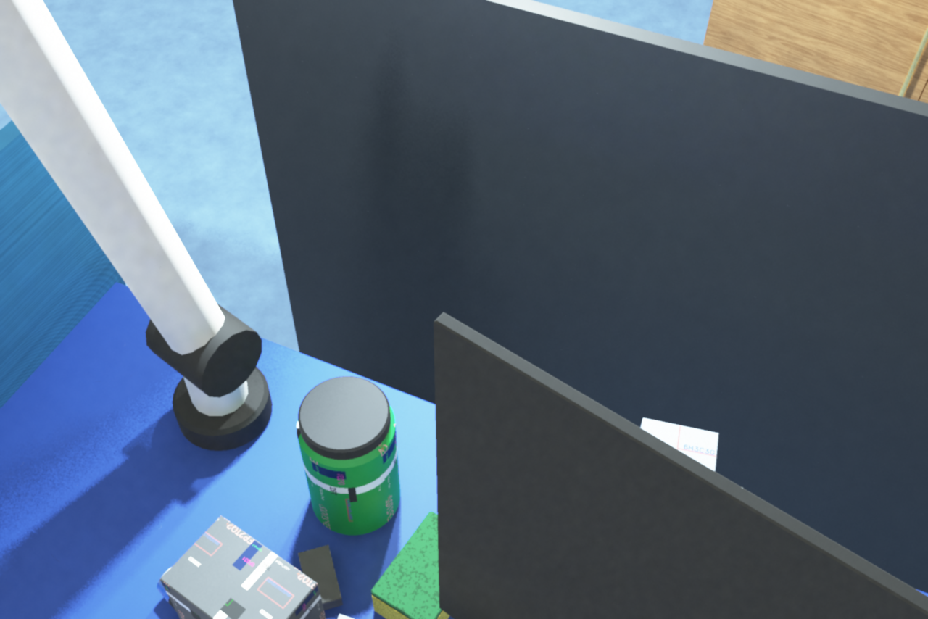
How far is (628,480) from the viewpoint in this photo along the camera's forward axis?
0.472 metres

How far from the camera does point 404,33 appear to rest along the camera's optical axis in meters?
1.104

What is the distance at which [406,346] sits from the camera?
155.2cm

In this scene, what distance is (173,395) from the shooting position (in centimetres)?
97.7

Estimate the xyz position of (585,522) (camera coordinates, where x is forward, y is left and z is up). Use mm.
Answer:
(525, -64, -113)

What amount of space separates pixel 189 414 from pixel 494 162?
1.542ft

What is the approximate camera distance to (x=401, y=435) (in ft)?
3.239

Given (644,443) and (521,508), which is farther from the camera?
(521,508)

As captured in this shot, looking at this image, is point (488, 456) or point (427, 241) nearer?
point (488, 456)

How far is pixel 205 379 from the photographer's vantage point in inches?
34.51

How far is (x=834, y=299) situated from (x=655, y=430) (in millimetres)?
392

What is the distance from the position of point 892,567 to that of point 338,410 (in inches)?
38.47

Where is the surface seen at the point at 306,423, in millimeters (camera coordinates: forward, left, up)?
(823, 131, -95)

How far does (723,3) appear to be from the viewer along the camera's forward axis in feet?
6.666

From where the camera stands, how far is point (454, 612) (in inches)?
29.13

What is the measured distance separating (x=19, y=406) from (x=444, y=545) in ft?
1.825

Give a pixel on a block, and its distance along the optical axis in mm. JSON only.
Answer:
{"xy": [322, 574], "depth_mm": 875}

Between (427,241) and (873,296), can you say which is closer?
(873,296)
